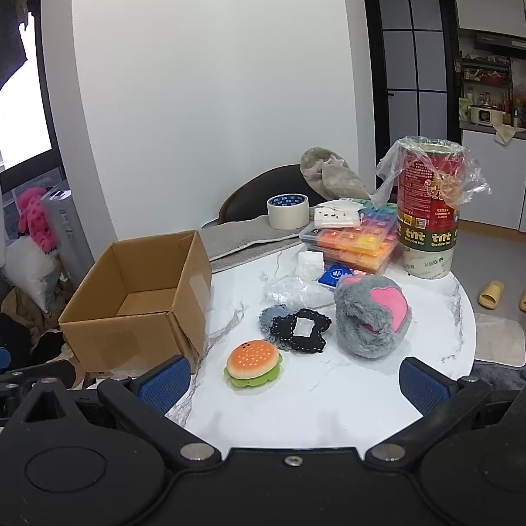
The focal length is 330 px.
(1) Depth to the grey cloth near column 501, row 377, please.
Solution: 1054 millimeters
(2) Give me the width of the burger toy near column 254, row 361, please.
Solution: 62 millimeters
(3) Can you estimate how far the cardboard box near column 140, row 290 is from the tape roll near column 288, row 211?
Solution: 315 millimeters
